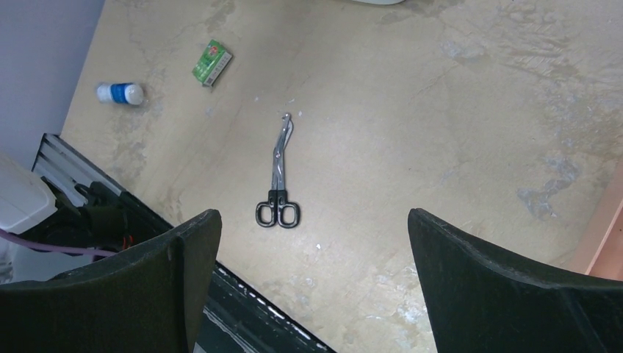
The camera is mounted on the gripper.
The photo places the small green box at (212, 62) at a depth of 44.0 centimetres.
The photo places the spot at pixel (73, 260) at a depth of 57.1 centimetres.
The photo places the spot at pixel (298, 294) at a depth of 39.1 centimetres.
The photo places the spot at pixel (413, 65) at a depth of 34.8 centimetres.
